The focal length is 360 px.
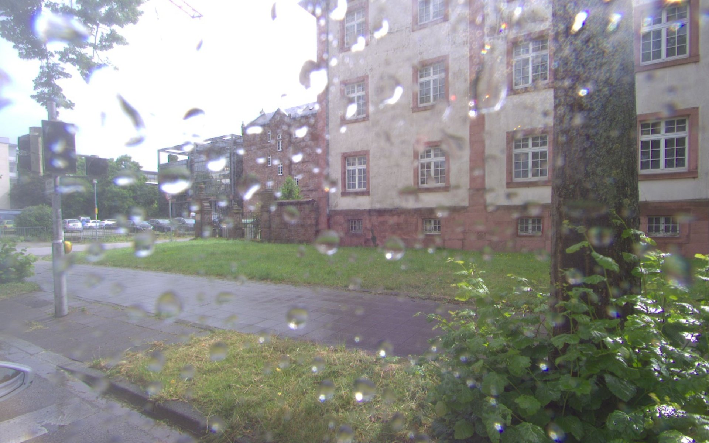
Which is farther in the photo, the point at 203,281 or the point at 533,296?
the point at 203,281

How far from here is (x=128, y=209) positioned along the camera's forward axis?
7350 cm

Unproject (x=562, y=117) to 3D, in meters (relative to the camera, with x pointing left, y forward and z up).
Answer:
(-1.17, 2.04, 0.60)

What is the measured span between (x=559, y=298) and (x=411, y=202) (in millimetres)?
10452

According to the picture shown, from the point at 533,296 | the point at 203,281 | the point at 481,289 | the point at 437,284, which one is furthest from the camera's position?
the point at 203,281

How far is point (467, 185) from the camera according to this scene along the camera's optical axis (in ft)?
47.3

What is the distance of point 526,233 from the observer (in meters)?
13.4

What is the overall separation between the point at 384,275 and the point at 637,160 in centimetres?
627

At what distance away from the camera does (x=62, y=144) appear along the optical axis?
5.56 meters

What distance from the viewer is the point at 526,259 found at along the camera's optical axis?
1006 centimetres

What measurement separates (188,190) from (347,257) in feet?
244

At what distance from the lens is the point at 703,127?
1065cm

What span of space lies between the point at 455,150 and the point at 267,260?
8608 mm

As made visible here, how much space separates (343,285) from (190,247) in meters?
10.8

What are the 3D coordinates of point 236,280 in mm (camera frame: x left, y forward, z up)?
(2702, 8233, -1138)

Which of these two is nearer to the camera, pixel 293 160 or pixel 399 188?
pixel 399 188

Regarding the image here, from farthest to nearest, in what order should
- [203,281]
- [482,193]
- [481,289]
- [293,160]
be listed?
1. [293,160]
2. [482,193]
3. [203,281]
4. [481,289]

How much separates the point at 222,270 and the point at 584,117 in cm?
879

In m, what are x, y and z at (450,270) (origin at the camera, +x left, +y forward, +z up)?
(-2.10, 7.95, -0.90)

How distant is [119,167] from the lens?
78.2m

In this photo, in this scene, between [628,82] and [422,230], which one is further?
[422,230]

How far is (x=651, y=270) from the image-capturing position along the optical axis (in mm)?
1854

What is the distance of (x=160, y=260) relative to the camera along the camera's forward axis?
11.5 meters
